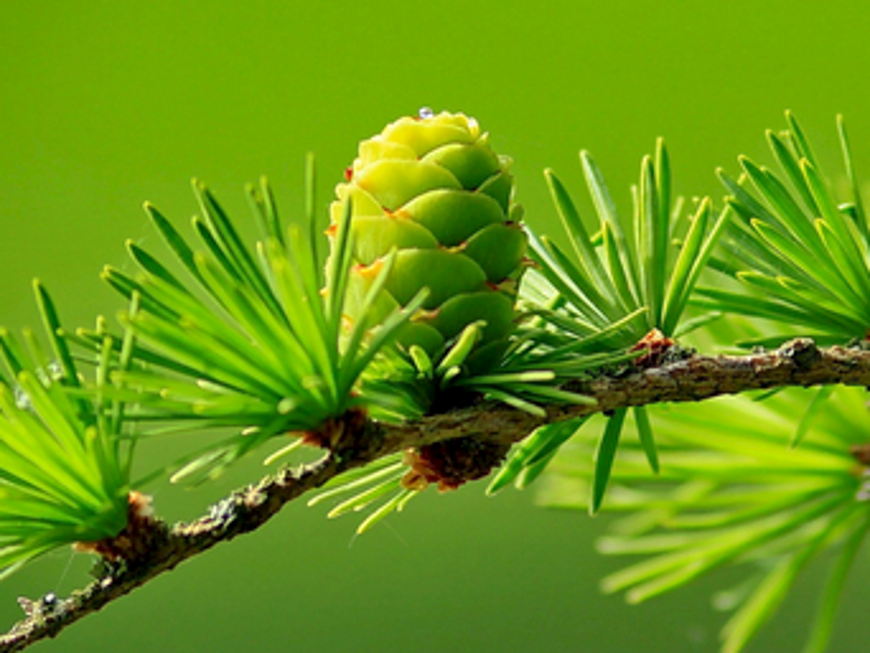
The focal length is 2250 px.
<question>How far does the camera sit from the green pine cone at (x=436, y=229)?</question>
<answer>Maybe 0.213 m.</answer>
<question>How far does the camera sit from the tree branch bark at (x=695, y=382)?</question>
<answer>Maybe 0.204 m.</answer>
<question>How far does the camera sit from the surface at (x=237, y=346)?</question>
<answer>Maybe 0.202 m.</answer>
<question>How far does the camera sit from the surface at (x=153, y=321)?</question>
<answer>Maybe 0.199 m.</answer>
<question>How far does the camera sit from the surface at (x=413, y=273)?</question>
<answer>Maybe 0.212 m.</answer>
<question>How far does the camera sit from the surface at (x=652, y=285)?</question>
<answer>Maybe 0.226 m.</answer>
